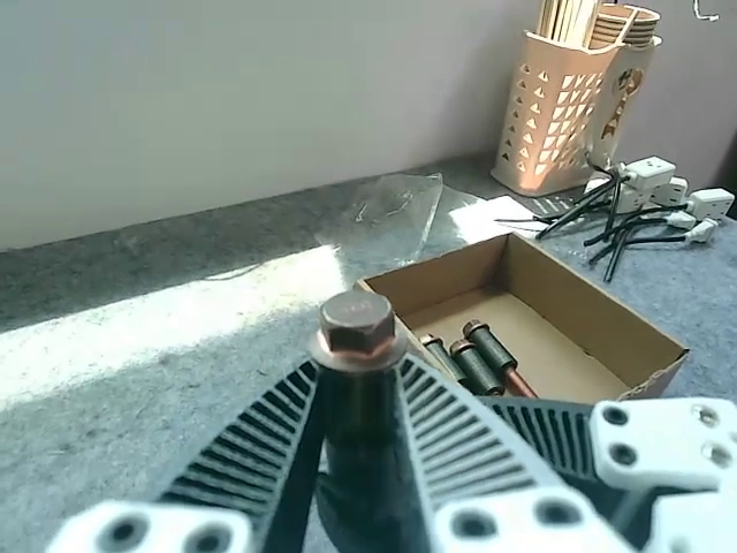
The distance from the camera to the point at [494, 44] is 0.580 metres.
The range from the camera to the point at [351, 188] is 0.562 metres.
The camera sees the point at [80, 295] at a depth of 0.385 metres.
